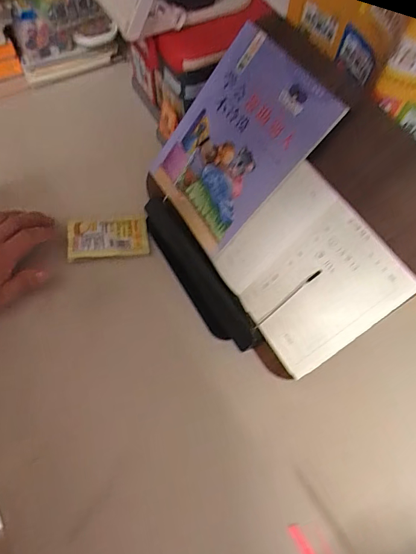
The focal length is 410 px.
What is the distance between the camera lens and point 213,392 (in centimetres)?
41.2

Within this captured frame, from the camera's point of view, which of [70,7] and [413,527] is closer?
[413,527]

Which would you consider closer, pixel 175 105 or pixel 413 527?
pixel 413 527

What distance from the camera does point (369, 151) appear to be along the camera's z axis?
34.5cm

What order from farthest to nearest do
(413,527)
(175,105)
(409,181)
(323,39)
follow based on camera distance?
1. (175,105)
2. (323,39)
3. (413,527)
4. (409,181)

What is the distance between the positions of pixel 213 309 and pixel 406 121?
25.1 cm

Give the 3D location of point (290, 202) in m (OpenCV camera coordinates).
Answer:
(0.077, -0.069, 0.379)

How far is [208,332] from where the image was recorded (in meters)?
0.437

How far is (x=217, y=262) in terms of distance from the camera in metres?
0.424

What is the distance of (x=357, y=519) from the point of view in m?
0.367

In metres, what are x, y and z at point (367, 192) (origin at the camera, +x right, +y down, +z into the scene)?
(0.135, -0.071, 0.346)

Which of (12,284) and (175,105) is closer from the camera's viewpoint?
(12,284)

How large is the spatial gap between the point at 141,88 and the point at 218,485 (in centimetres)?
52.4

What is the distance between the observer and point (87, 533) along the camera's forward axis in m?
0.345

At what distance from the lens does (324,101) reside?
0.354m

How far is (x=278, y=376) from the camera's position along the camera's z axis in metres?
0.406

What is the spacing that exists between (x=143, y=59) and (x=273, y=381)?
447 millimetres

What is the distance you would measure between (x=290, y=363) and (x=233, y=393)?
0.068 metres

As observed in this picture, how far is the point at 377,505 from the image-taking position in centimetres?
37.3

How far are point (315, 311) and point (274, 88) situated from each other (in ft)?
0.703

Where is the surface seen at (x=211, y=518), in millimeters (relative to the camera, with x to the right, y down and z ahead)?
(3, 214, 359)

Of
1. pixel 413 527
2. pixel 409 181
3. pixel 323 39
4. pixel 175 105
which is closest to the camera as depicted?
pixel 409 181

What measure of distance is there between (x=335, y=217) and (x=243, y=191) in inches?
3.78
